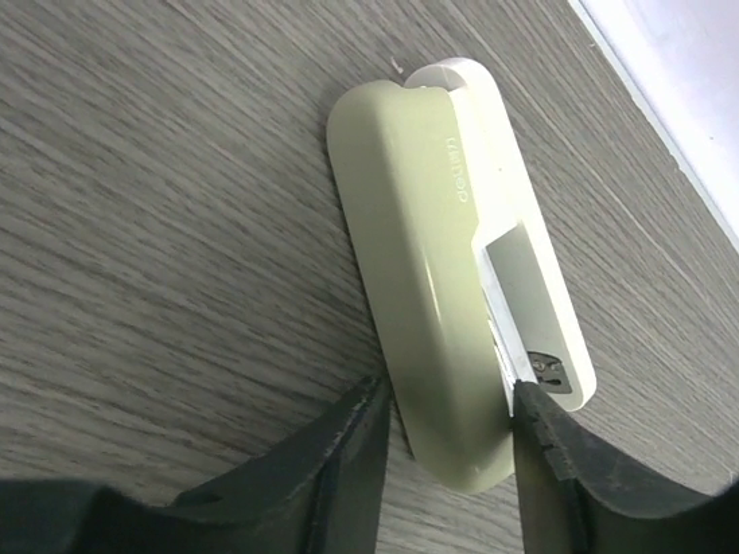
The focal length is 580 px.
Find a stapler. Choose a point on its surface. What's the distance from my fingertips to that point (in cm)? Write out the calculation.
Where the fingertips would meet: pixel (447, 396), depth: about 14.9 cm
Stapler: pixel (467, 295), depth: about 14.5 cm
Ahead = object depth - fingertip depth = 14.5 - 14.9 = -0.4 cm
Right of the fingertips: about 0.5 cm
Down from the fingertips: about -2.6 cm
Total distance = sqrt(ahead^2 + right^2 + down^2) = sqrt((-0.4)^2 + 0.5^2 + (-2.6)^2) = 2.7 cm
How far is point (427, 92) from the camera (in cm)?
13.8
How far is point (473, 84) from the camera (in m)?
0.146
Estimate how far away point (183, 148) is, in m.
0.122
